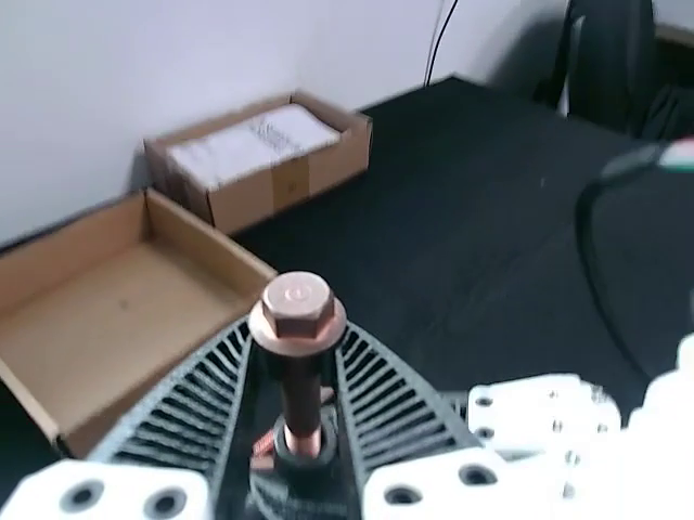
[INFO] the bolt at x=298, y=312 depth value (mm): 97
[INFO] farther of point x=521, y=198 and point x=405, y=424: point x=521, y=198
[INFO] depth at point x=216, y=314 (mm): 334
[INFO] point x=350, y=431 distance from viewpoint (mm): 85
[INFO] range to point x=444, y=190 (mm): 510
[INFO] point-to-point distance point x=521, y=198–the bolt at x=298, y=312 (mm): 463
